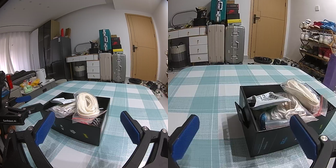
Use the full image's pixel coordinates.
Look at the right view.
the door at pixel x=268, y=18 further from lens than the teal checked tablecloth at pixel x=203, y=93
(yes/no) Yes
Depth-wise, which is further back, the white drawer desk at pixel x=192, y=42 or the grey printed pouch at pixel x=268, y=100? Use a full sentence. Given the white drawer desk at pixel x=192, y=42 and the grey printed pouch at pixel x=268, y=100, the farther one from the lens is the white drawer desk.
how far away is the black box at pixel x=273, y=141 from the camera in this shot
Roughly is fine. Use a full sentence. The black box at pixel x=273, y=141 appears at a camera distance of 14cm.
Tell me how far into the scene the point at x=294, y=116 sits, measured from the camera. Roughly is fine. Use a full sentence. The distance from the camera to the point at x=294, y=116 comes out to 11cm.
